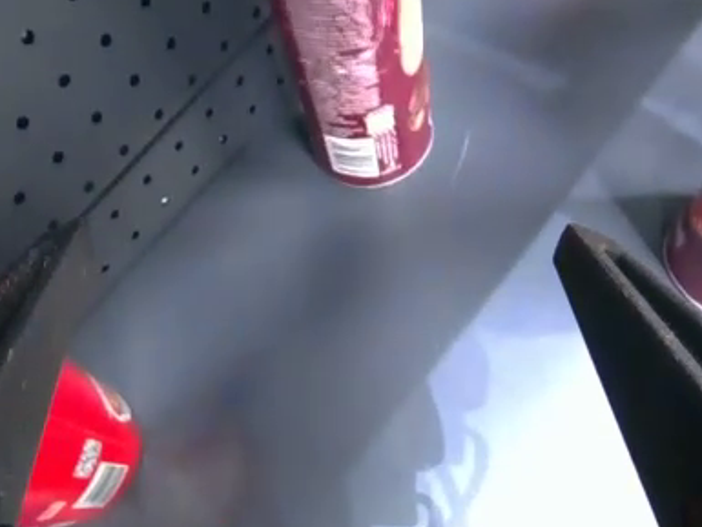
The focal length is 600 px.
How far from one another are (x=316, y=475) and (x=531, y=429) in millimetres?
96

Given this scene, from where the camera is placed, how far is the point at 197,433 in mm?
281

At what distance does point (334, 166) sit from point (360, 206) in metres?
0.026

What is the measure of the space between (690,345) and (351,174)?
232 mm

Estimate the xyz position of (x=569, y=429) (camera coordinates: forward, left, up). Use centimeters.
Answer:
(26.7, -9.3, -7.1)

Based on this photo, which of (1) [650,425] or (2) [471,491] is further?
(2) [471,491]

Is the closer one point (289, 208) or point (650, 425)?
point (650, 425)

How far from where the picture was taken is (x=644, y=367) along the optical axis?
100 millimetres

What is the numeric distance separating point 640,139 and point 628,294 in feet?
0.797

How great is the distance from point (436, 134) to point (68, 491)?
0.245 metres

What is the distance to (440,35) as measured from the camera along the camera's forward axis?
1.146ft

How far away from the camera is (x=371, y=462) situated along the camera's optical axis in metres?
0.265

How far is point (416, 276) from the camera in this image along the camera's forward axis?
11.68 inches

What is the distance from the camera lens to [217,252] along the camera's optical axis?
1.034 feet

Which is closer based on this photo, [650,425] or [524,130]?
[650,425]

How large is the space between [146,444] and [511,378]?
0.175 m

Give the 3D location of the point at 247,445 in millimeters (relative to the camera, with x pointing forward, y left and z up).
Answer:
(276, 49, -86)

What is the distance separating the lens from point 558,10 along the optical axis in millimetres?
352

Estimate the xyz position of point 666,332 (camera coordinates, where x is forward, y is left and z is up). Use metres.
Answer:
(0.097, -0.048, -0.011)

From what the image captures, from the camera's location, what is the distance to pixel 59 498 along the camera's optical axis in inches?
8.38

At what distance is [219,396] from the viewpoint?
287 millimetres
